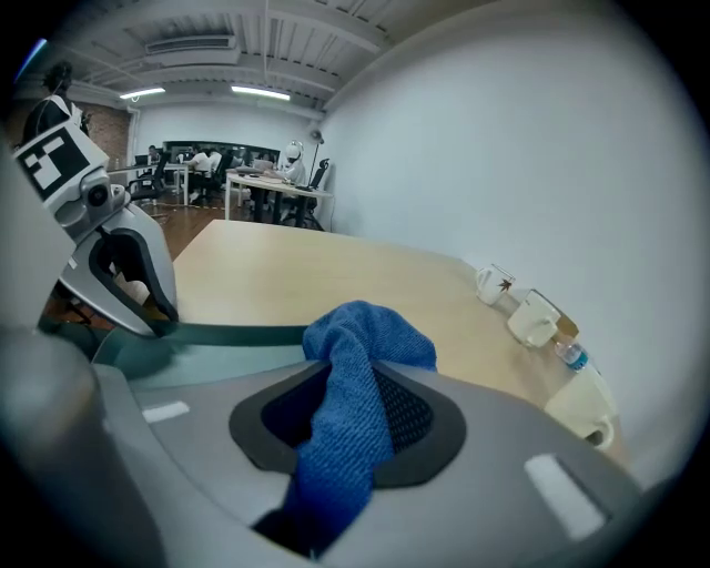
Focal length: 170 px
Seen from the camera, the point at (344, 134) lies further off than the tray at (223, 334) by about 1980 mm.
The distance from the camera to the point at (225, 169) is 2489 mm.
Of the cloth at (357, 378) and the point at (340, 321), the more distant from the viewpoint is the point at (340, 321).
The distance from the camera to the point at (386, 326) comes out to 116 mm.
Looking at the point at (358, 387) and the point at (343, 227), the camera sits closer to the point at (358, 387).
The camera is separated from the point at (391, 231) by 1284 mm.
